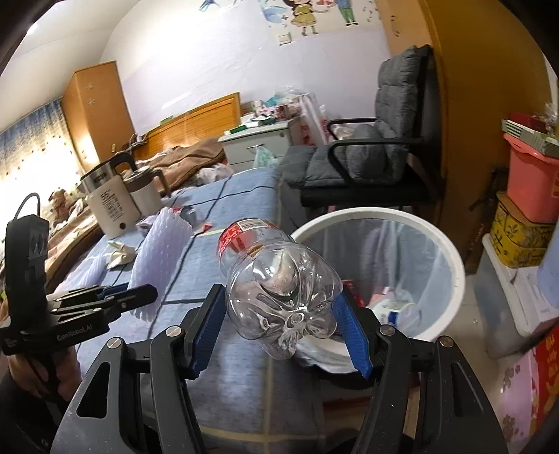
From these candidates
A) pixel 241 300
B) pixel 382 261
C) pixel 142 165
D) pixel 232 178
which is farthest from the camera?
pixel 142 165

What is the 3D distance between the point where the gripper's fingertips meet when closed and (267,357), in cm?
9.7

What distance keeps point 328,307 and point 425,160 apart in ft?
2.123

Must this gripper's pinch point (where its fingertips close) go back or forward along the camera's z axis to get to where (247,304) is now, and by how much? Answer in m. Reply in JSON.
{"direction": "back", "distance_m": 0.024}

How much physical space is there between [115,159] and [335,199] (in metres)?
0.690

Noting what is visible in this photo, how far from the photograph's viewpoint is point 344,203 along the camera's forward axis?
24.83 inches

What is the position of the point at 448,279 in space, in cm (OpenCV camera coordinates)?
(20.7, 5.4, 19.7)

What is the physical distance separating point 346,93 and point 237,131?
72.5cm

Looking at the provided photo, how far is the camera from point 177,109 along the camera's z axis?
1532mm

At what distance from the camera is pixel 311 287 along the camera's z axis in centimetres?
10.8

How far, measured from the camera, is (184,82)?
4.466 ft

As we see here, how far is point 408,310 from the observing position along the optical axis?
23.6cm

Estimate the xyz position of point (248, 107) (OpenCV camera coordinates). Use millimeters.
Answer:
(-206, -911, 1333)

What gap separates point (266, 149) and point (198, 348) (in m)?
1.066

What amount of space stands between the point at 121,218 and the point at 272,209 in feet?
1.507

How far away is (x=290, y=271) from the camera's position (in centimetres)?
10.8

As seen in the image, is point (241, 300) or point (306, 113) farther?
point (306, 113)

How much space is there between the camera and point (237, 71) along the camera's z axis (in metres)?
1.209

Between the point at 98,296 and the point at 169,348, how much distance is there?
173 millimetres

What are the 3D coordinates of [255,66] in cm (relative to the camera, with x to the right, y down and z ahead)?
(-15.8, -117.1, 115.5)

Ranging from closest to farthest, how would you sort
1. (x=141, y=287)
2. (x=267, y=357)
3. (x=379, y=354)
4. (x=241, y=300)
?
(x=379, y=354), (x=241, y=300), (x=141, y=287), (x=267, y=357)

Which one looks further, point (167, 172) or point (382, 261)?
point (167, 172)

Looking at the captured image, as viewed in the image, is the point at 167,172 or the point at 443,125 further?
the point at 167,172

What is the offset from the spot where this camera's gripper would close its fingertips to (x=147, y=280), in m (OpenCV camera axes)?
(-0.126, 0.007, 0.046)

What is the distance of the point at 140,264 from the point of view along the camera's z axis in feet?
0.573

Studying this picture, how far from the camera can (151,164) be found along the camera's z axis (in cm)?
151.0

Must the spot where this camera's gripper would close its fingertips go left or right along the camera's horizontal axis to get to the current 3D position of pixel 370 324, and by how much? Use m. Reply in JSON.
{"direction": "right", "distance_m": 0.038}
